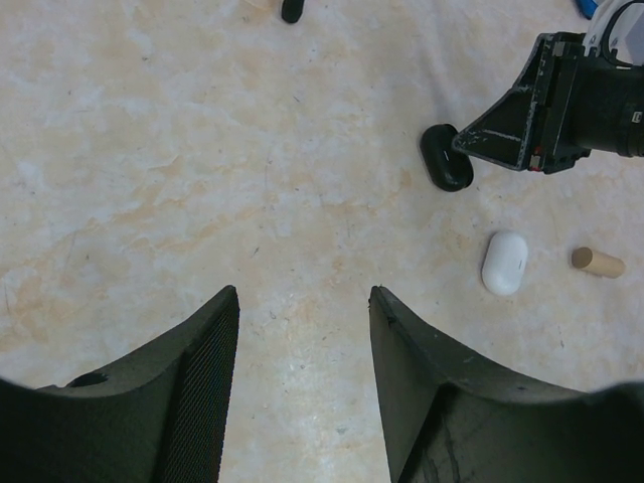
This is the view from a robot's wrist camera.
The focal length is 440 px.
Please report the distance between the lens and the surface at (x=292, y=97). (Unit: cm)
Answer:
38.8
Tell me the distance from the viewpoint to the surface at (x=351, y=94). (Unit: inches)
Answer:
16.3
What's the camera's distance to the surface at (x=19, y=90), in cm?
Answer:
29.9
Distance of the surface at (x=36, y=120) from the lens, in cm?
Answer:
30.0
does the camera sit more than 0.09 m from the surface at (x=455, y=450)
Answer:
No.
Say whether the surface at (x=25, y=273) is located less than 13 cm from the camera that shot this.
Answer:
No.
